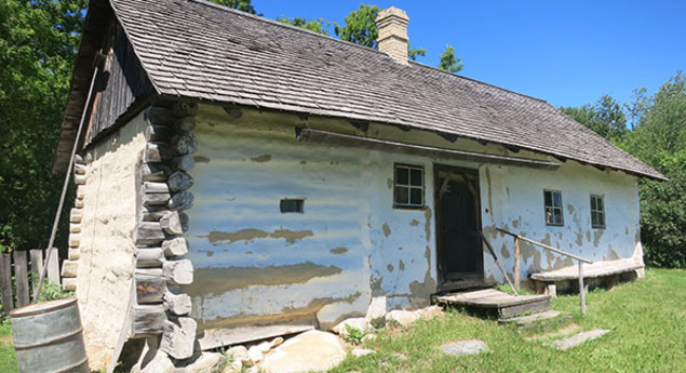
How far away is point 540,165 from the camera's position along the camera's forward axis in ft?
30.8

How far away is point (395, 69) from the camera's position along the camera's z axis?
1059cm

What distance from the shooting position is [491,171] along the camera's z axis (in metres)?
9.23

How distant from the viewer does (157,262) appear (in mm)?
5336

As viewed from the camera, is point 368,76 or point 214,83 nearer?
point 214,83

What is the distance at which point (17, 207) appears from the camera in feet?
48.4

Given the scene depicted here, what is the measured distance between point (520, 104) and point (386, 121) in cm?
832

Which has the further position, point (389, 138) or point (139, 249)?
point (389, 138)

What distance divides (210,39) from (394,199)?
3.74 metres

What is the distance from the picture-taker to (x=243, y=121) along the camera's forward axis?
593cm

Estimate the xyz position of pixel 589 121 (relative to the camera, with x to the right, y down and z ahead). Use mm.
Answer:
(22646, -5959, 43406)

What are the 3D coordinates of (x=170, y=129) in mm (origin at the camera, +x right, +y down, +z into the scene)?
(-2077, -688, 5672)

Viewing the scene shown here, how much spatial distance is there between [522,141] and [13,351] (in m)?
9.41

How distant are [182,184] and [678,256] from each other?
1751cm

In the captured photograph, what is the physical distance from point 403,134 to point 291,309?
11.3ft

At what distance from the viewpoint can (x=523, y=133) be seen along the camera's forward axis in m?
10.2

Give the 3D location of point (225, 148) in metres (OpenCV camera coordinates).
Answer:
(-1.44, -0.46, 5.78)

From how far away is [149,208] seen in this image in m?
5.50

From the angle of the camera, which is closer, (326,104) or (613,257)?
(326,104)

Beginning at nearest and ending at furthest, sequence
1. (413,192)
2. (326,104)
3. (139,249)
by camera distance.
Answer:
(139,249), (326,104), (413,192)

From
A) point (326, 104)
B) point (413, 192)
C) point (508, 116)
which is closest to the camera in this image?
point (326, 104)

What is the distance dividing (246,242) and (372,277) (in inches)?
82.3

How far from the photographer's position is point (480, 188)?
8.97 metres
